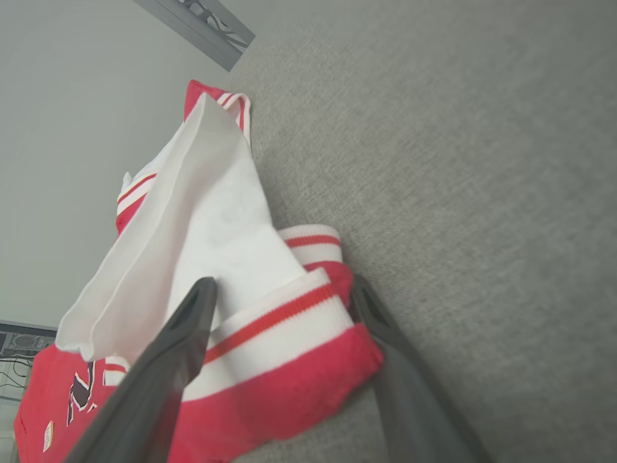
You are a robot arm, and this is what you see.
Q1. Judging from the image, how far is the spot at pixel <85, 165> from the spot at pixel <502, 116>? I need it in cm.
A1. 66

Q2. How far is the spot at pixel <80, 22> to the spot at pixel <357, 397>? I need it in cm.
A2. 56

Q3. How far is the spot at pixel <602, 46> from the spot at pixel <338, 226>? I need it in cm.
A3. 7

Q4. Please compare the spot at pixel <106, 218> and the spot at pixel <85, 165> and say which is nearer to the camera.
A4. spot at pixel <85, 165>

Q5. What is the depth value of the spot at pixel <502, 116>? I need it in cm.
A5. 8

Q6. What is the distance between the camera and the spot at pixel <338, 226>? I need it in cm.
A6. 10

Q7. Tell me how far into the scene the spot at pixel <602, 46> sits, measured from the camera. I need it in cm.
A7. 7

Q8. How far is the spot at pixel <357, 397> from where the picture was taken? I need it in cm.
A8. 8

